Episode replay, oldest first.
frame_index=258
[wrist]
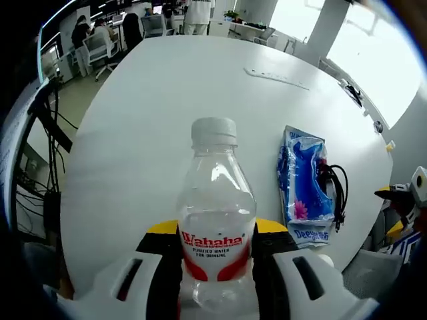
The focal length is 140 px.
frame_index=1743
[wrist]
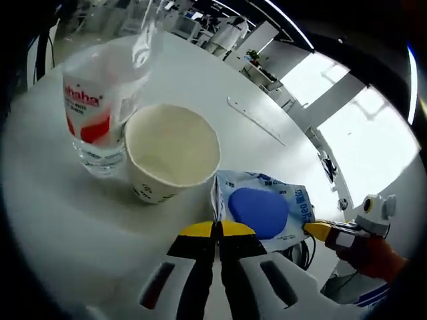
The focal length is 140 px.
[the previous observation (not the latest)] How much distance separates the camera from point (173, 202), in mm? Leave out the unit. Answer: 165
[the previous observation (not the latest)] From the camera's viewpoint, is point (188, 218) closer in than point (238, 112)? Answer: Yes.
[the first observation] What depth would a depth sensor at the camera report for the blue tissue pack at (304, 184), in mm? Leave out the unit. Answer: 178
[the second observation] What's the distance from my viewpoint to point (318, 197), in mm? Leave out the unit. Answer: 498
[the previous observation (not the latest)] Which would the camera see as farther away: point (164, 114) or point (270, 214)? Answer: point (164, 114)
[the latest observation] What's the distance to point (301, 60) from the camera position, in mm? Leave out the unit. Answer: 3021
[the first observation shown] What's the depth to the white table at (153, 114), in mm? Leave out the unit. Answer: 230
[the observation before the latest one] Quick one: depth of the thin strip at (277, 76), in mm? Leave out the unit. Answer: 415
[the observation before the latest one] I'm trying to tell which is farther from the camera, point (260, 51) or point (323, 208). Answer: point (260, 51)
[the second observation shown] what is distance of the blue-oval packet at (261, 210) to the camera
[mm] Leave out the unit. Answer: 186
